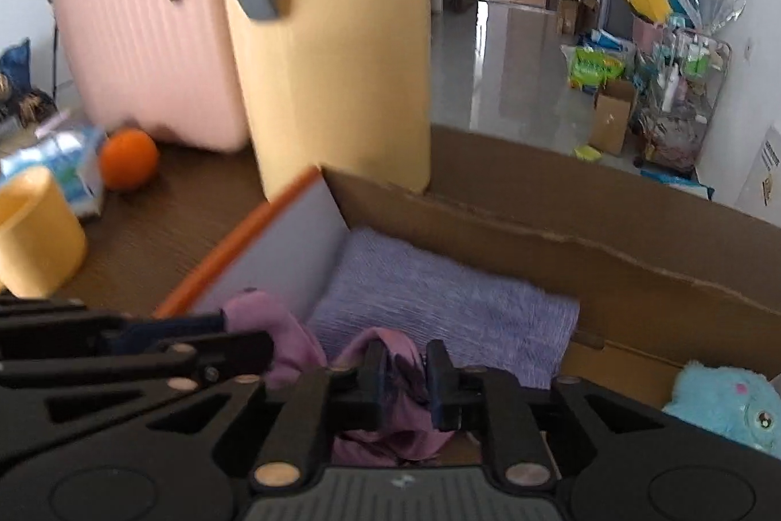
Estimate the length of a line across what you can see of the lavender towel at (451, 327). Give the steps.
True size: about 13.1 cm
Edges: (328, 286), (558, 364)
Apparent size = sqrt((558 - 328)^2 + (364 - 286)^2) = 243 px
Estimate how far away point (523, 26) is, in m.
3.32
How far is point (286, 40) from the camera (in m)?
0.22
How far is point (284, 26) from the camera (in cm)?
21.0
